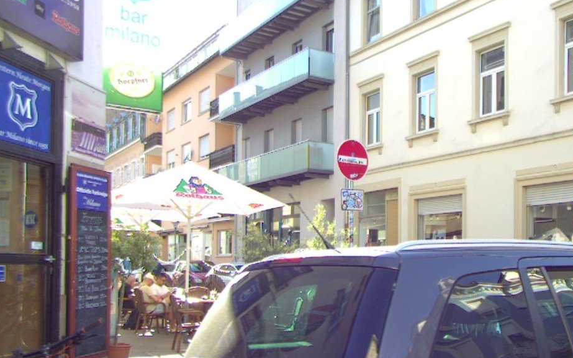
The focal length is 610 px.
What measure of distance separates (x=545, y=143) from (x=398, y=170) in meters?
5.91

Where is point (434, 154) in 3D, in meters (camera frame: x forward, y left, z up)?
(19.28, -4.84, 0.73)

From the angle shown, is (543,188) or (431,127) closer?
(543,188)

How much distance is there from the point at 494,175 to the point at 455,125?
2314 mm

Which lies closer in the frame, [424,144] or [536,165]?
[536,165]

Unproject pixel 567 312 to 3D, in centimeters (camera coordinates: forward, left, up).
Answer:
(247, -121, -54)

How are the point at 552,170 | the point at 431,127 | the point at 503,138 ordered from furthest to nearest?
the point at 431,127
the point at 503,138
the point at 552,170

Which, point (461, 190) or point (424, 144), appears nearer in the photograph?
point (461, 190)

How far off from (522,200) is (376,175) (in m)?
6.37

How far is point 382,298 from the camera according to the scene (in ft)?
6.80

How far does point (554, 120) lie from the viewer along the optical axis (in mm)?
15623

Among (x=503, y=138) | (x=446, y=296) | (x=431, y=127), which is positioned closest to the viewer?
(x=446, y=296)

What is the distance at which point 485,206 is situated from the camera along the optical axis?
1733 cm

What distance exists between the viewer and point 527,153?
16183 mm

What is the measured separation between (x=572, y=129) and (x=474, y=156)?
330 cm

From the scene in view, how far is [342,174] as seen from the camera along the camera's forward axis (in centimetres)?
898

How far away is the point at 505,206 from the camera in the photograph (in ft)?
54.9

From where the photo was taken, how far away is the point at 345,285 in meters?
2.10

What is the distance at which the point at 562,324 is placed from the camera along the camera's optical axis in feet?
8.12

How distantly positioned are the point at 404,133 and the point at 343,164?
12155 millimetres

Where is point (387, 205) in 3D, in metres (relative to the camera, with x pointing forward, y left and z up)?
(21.68, -3.75, -0.91)

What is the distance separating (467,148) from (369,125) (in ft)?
17.6

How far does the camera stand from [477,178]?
1769 centimetres
